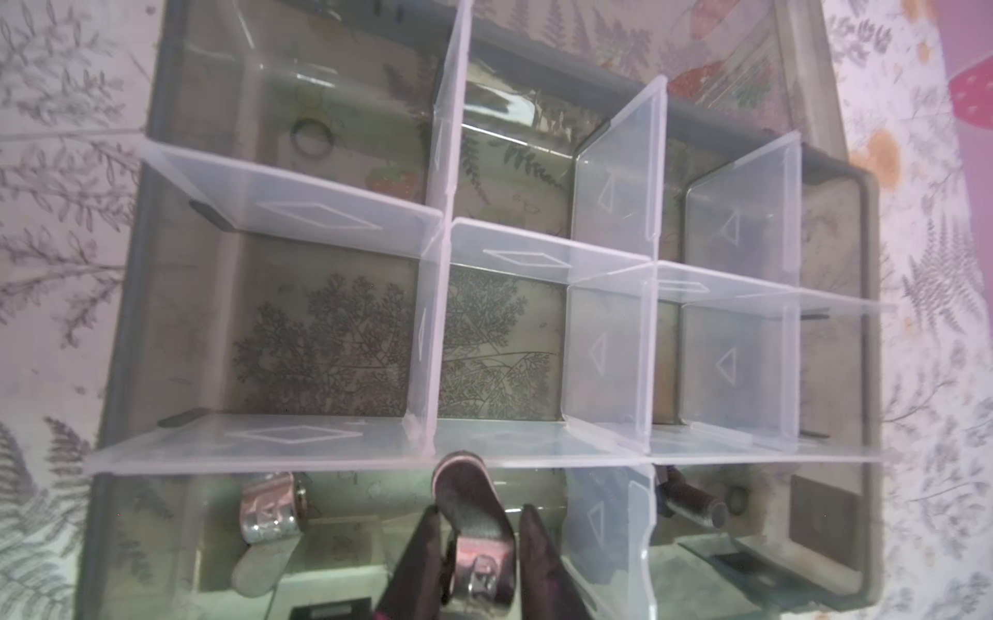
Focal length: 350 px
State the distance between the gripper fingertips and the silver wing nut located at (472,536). approx 1.0 centimetres
